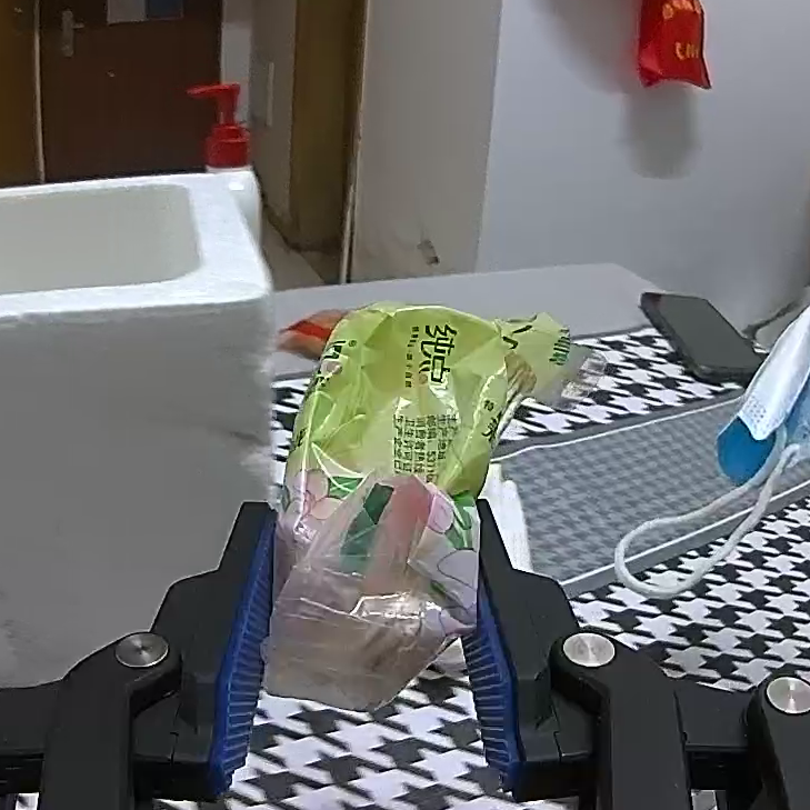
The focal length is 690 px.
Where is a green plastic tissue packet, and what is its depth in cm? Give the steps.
Position in the image: (402, 415)
Edge pixels: (289, 453), (477, 532)
Apparent size = √((477 - 289)² + (532 - 453)²) = 204 px
Actual size ≈ 3.2 cm
Depth = focal length · actual size / apparent size = 690 · 3.2 / 204 = 10.8 cm
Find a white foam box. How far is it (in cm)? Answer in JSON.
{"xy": [8, 400], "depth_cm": 17.6}
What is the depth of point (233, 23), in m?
3.535
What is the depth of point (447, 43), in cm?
157.2
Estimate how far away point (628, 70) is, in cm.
148.3
